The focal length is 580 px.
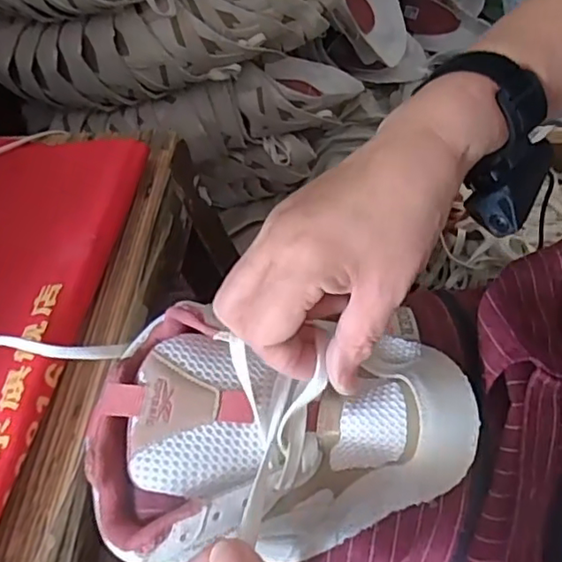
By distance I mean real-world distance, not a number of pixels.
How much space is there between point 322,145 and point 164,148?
0.497 metres

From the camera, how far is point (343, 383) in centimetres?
29.8

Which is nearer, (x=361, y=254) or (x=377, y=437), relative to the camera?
(x=361, y=254)

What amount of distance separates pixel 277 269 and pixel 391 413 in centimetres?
11.3

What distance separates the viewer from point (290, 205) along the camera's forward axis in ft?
0.914

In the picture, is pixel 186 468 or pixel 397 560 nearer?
pixel 186 468

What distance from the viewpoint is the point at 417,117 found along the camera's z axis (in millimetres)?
266

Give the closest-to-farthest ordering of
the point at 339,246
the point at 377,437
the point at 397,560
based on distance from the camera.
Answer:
the point at 339,246 < the point at 377,437 < the point at 397,560

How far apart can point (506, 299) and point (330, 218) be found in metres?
0.158

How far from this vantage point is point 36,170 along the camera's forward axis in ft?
1.401

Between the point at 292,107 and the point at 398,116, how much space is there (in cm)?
52.2

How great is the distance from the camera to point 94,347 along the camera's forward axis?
0.375m

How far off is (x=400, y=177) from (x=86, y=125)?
0.608 m

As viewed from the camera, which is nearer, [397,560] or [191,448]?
[191,448]

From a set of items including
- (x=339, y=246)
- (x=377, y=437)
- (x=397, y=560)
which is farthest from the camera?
(x=397, y=560)

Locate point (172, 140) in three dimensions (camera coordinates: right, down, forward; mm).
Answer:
(-83, -111, 450)

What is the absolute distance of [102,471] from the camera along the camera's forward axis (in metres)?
0.345

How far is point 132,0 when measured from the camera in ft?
1.994

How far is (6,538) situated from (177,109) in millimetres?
509

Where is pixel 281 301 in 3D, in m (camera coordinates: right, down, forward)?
(0.001, 0.007, 0.264)

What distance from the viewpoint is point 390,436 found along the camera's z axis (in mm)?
320

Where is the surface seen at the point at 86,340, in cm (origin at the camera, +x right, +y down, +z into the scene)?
(-11.4, 3.1, 37.7)

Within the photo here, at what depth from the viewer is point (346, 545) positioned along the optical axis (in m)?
0.360
